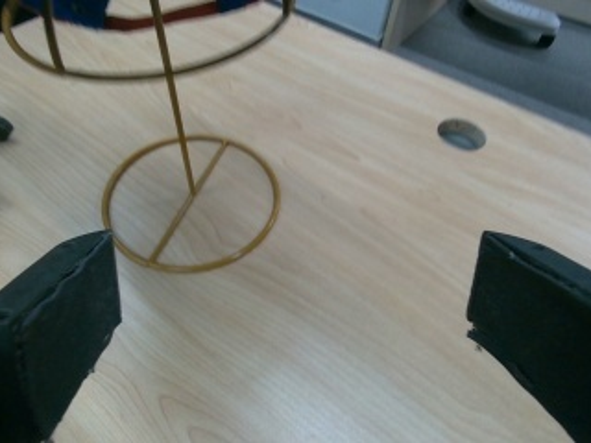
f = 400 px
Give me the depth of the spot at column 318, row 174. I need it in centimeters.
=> 38.7
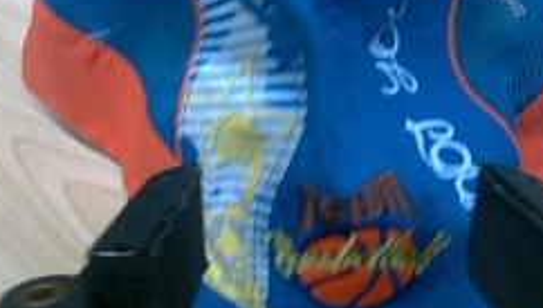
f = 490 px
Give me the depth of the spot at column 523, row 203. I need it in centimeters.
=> 7.8
